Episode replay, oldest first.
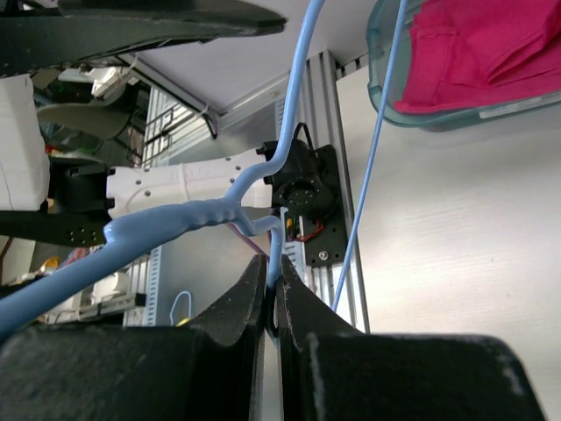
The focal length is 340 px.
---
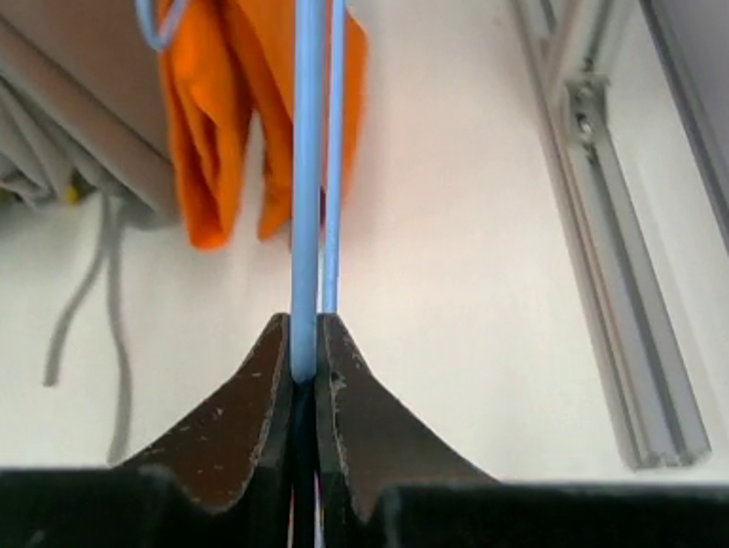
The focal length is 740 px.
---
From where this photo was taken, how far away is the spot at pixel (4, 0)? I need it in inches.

15.4in

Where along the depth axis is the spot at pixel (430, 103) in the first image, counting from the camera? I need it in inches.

16.6in

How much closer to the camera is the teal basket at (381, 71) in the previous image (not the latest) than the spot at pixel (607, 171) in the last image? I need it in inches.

4.2in

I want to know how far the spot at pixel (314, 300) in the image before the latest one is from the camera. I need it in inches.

3.7in

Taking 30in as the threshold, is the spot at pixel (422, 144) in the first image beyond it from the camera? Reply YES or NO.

NO

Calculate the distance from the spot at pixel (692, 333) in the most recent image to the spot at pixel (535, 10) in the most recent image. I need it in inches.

12.9in

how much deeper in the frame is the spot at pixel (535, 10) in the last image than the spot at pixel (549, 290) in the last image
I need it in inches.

4.6in

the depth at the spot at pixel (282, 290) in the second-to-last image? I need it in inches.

3.9in

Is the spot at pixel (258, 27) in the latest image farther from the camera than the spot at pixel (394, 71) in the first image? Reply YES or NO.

NO

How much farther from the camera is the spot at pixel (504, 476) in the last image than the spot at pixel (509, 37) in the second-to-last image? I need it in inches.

4.8in

